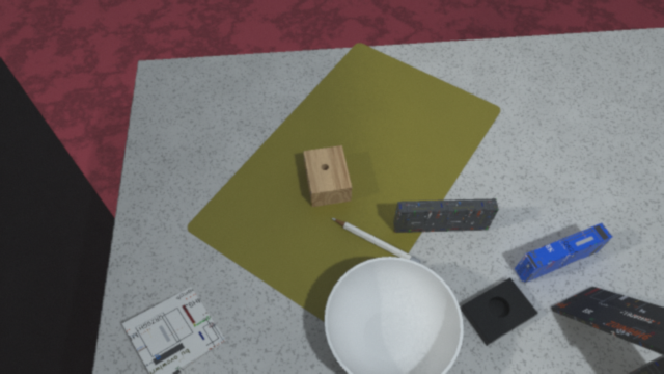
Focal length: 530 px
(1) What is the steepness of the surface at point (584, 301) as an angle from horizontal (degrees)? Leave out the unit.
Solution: 53
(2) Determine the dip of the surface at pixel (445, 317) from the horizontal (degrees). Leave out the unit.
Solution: 63
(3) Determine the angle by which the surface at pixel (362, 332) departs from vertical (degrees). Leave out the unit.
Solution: 82
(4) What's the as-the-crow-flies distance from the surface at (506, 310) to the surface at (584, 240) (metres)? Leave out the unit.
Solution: 0.13
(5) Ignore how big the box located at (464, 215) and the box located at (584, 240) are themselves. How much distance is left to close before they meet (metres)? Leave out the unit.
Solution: 0.06
